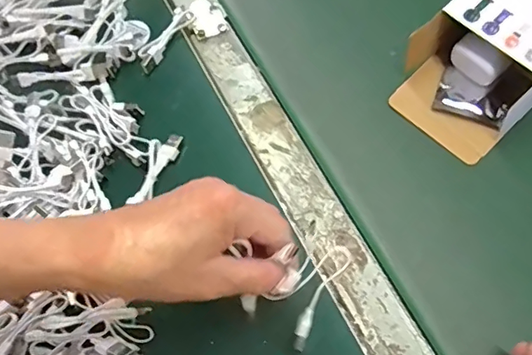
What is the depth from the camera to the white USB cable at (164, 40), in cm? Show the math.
Edges: (189, 12), (141, 66)
True size across the view ≈ 6.5 cm
Apparent size = √((189 − 141)² + (66 − 12)²) = 72 px
Focal length ≈ 480 px
Depth = focal length × true size / apparent size = 480 × 6.5 / 72 = 43.3 cm
